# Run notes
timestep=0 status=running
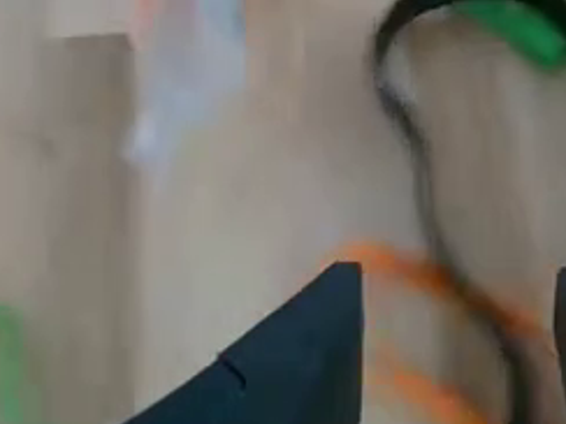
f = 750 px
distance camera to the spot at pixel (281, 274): 0.18 metres
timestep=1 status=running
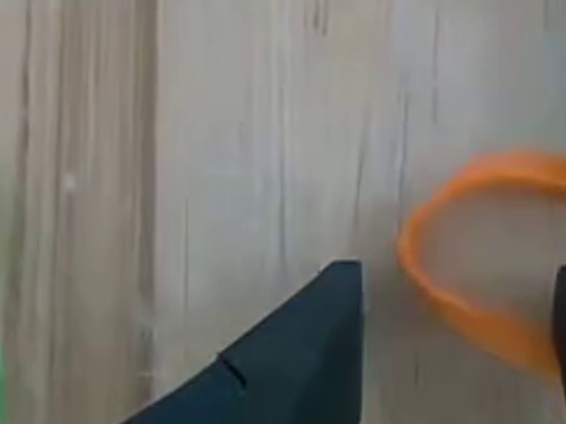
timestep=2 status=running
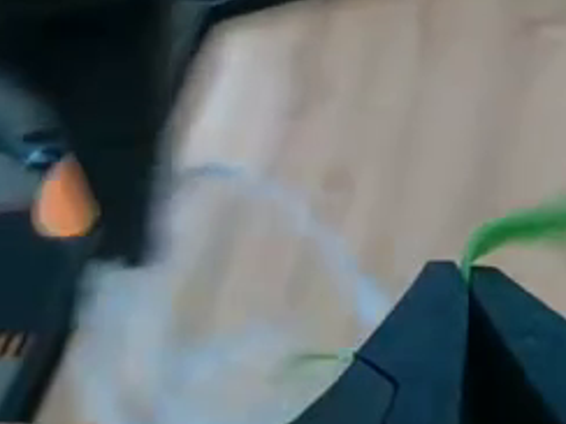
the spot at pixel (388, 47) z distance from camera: 0.56 metres
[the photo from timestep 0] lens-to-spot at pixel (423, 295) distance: 0.17 metres
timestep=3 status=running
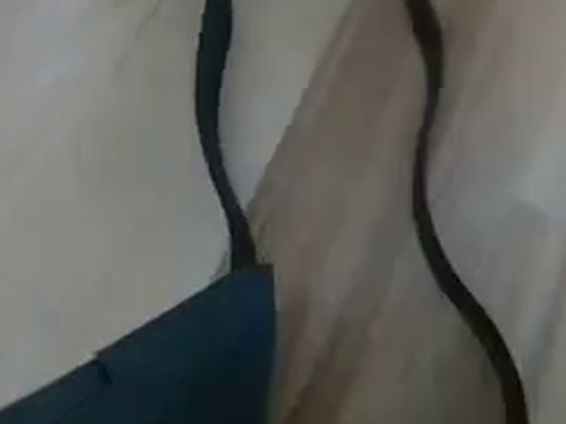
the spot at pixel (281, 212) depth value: 0.14 metres
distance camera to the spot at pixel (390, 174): 0.14 metres
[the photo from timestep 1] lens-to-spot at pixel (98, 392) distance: 0.11 metres
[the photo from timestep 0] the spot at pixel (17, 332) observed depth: 0.18 metres
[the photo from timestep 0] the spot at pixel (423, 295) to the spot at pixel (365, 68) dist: 0.06 metres
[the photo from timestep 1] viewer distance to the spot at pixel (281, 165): 0.11 metres
